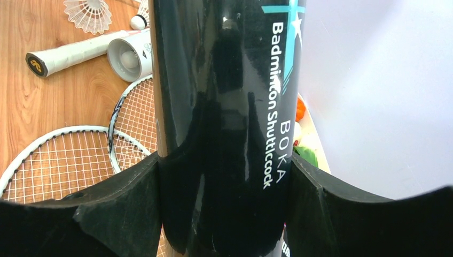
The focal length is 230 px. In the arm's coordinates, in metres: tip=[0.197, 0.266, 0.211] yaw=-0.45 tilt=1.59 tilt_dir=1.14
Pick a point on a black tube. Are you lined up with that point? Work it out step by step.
Black tube: at (227, 42)
Spot straight below the gripper: (100, 226)
Error right in the picture ≈ -0.054 m (as if seen from straight overhead; perspective puts the point's pixel right of the landing spot)
Error up in the picture ≈ -0.015 m (as if seen from straight overhead; perspective puts the point's pixel above the landing spot)
Picture right, in the arm's axes = (cos(yaw), sin(yaw)) = (cos(-0.45), sin(-0.45)) = (0.900, -0.435)
Picture up, in the arm's axes = (-sin(yaw), cos(yaw)) = (0.435, 0.900)
Move = error right * picture right + error up * picture up = -0.054 * (0.900, -0.435) + (-0.015) * (0.435, 0.900) = (-0.055, 0.010) m
New position = tip + move = (0.197, 0.266) + (-0.055, 0.010) = (0.142, 0.276) m
Length of the move = sqrt((-0.055)^2 + 0.010^2) = 0.056 m
Lined up (within 0.02 m)? 0.056 >= 0.02, so no
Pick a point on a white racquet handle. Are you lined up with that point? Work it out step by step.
White racquet handle: at (49, 61)
Spot straight below the gripper: (100, 226)
Error right in the picture ≈ -0.130 m
Error up in the picture ≈ 0.156 m
Picture right, in the arm's axes = (cos(yaw), sin(yaw)) = (cos(-0.45), sin(-0.45)) = (0.900, -0.435)
Picture up, in the arm's axes = (-sin(yaw), cos(yaw)) = (0.435, 0.900)
Move = error right * picture right + error up * picture up = -0.130 * (0.900, -0.435) + 0.156 * (0.435, 0.900) = (-0.049, 0.197) m
New position = tip + move = (0.197, 0.266) + (-0.049, 0.197) = (0.148, 0.463) m
Length of the move = sqrt((-0.049)^2 + 0.197^2) = 0.203 m
Lined up (within 0.02 m)? 0.203 >= 0.02, so no
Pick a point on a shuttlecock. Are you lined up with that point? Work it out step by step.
Shuttlecock: at (88, 13)
Spot straight below the gripper: (100, 226)
Error right in the picture ≈ -0.135 m
Error up in the picture ≈ 0.289 m
Picture right, in the arm's axes = (cos(yaw), sin(yaw)) = (cos(-0.45), sin(-0.45)) = (0.900, -0.435)
Picture up, in the arm's axes = (-sin(yaw), cos(yaw)) = (0.435, 0.900)
Move = error right * picture right + error up * picture up = -0.135 * (0.900, -0.435) + 0.289 * (0.435, 0.900) = (0.004, 0.319) m
New position = tip + move = (0.197, 0.266) + (0.004, 0.319) = (0.201, 0.585) m
Length of the move = sqrt(0.004^2 + 0.319^2) = 0.319 m
Lined up (within 0.02 m)? 0.319 >= 0.02, so no
